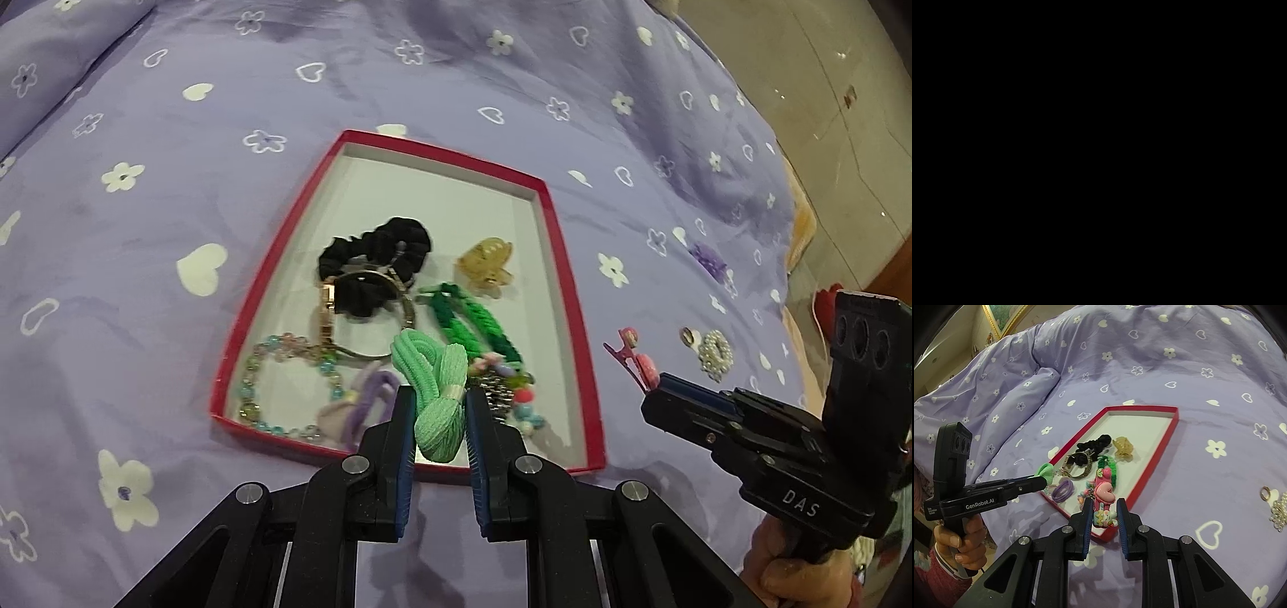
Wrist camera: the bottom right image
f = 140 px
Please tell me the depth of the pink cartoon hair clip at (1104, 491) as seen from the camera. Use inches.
5.0 inches.
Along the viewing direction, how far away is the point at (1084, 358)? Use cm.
49.7 centimetres.
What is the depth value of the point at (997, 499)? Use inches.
4.3 inches.
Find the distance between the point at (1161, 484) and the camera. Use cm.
19.8 centimetres.
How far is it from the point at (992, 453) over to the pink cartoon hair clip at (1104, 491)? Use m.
0.630 metres.
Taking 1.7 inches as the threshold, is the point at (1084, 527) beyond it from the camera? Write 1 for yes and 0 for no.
1
